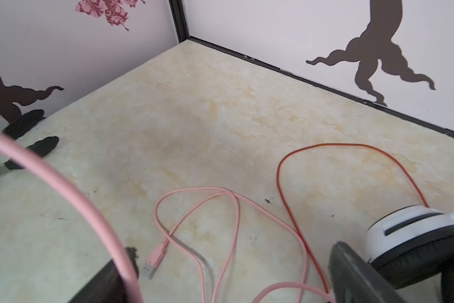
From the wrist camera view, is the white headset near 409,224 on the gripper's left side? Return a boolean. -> False
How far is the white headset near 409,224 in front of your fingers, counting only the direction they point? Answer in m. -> 0.106 m forward.
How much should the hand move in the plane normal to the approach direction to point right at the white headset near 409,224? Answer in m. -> 0.177 m right, 0.108 m down.
